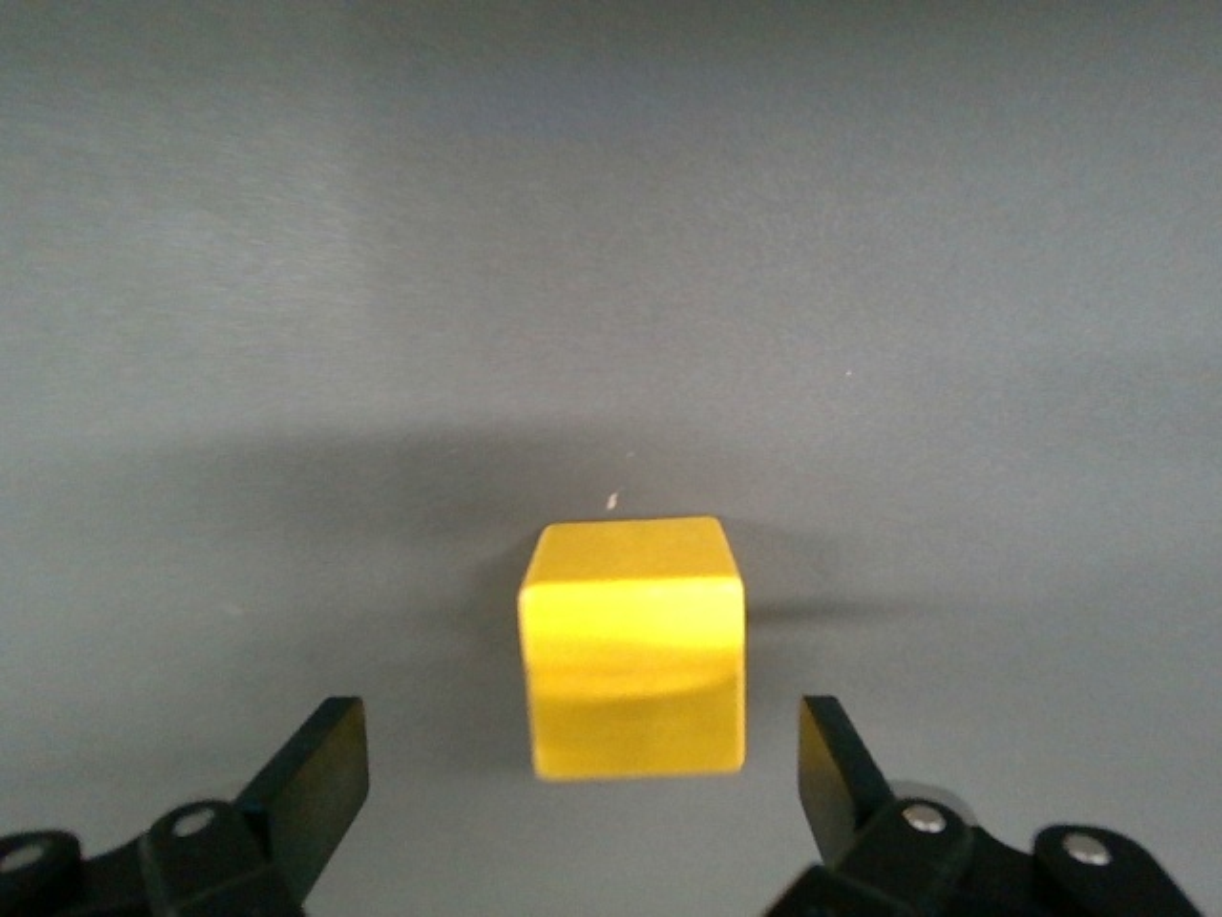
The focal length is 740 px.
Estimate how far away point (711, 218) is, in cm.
19.2
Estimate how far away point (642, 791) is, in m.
0.226
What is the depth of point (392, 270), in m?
0.195
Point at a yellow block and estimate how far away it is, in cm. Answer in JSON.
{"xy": [631, 606], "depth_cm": 15.8}
